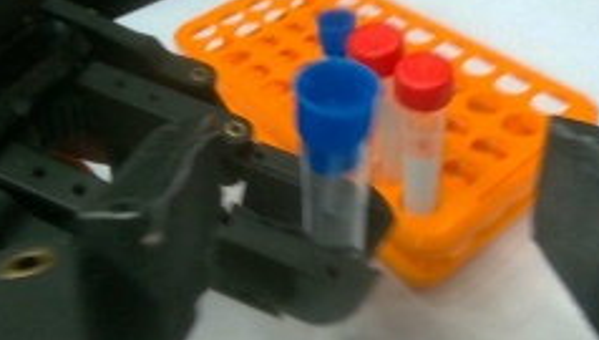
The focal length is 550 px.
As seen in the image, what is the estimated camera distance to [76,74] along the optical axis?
0.473 feet

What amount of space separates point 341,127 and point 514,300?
0.188 metres

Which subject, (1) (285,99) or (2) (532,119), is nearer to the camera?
(2) (532,119)

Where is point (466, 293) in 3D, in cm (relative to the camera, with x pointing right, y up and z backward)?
(7.7, -5.7, -25.4)

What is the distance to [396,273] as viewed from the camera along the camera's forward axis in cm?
25.0

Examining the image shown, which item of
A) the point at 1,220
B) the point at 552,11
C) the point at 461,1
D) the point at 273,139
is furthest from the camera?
the point at 461,1

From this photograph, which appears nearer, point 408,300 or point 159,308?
point 159,308

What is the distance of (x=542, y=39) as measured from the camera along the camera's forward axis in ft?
1.217

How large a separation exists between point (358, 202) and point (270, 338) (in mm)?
161

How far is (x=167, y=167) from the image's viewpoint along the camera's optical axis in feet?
0.260

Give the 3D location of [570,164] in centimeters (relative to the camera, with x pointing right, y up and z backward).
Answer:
(4.2, 0.1, -8.3)

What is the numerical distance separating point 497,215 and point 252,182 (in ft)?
0.486

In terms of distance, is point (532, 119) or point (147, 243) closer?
point (147, 243)

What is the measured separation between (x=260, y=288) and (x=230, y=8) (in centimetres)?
28.7

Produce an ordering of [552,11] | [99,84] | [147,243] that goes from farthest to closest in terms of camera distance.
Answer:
[552,11] > [99,84] > [147,243]

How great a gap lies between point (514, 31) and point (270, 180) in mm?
311

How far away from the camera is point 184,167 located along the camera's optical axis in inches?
3.13

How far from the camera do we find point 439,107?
183mm

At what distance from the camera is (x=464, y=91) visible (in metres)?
0.277

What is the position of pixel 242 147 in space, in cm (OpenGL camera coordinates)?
(-1.5, 0.6, -14.3)

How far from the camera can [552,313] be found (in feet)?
0.788

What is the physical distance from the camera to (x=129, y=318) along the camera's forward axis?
0.071 meters

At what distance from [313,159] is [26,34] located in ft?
0.294
